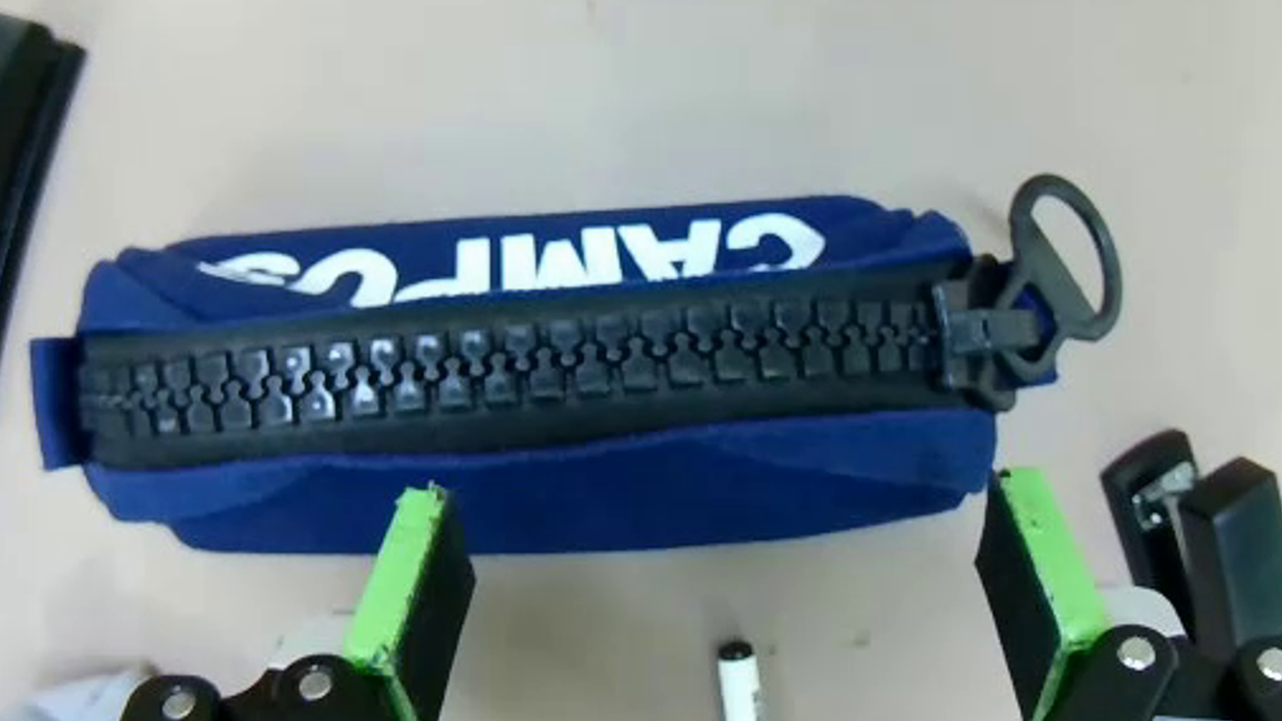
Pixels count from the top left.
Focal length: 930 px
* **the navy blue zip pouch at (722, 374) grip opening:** 3.2 inches
